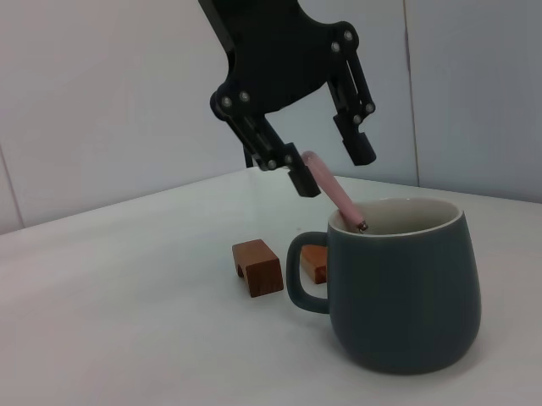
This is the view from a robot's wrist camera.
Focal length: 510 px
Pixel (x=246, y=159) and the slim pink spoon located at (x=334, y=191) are 70.6 centimeters apart.
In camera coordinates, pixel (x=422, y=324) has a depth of 28.7 centimeters.
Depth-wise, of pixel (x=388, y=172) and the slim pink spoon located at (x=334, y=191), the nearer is the slim pink spoon located at (x=334, y=191).
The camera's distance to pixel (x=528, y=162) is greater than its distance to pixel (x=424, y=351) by 28.5 centimeters.
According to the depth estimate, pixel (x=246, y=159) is 102.0 centimeters from the camera.
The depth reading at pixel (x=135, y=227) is 70.6 centimeters.
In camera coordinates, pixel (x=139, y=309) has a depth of 44.4 centimeters.
